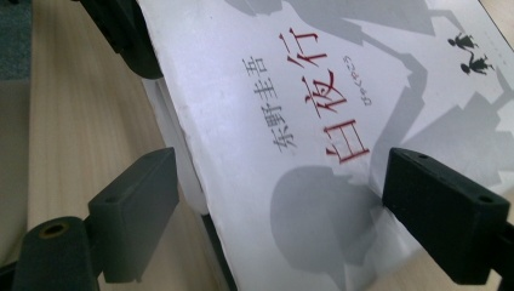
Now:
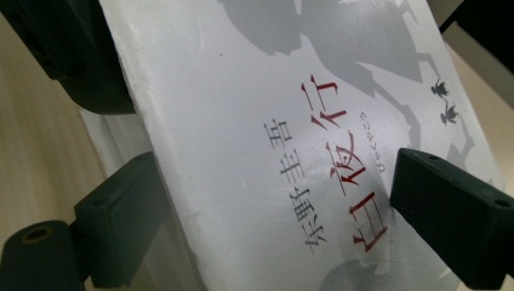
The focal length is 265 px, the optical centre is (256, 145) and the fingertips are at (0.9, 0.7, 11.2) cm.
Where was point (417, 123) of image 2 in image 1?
[422, 69]
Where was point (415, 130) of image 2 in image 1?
[418, 75]
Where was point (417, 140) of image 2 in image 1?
[421, 84]
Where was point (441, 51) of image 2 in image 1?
[471, 8]
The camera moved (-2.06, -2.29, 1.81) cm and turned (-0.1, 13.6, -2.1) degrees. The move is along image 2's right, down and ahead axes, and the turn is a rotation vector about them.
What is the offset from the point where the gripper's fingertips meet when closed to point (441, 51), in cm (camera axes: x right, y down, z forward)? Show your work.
In image 1: (471, 8)
Lens distortion: small
Without the rotation = (471, 8) rotated by (0.1, -13.6, 2.1) degrees = (386, 33)
Disparity in x = 386 - 441 = -55 px
Pixels from centre = 386 - 256 = 130 px
Depth = (focal length * move right - pixels from centre * move ahead) / disparity = (265 * (-2.06) - 130 * 1.81) / (-55) = (-545.9 - 235.3) / (-55) = -781.2 / (-55) = 14.2 cm
Right of the camera ≈ 10.1 cm
Down from the camera ≈ -5.1 cm
From the fingertips = (right, down, depth) - fingertips = (10.1, -5.1, 14.2) - (0.9, 0.7, 11.2) = (9.2, -5.8, 3.0) cm
Between the fingers? no
